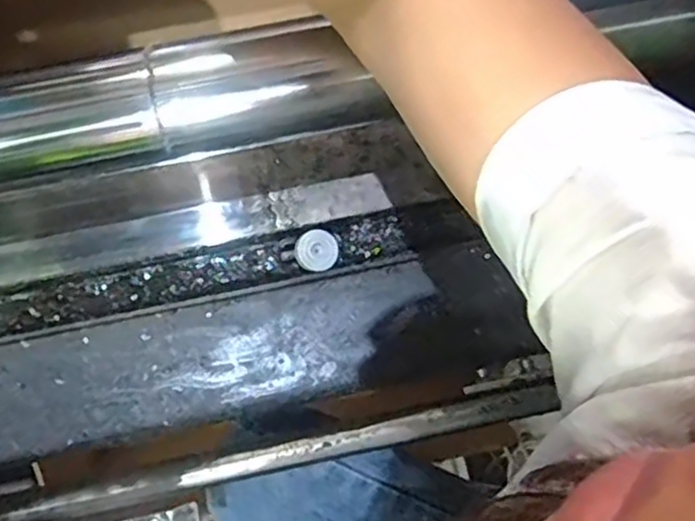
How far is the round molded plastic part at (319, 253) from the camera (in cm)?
49.3
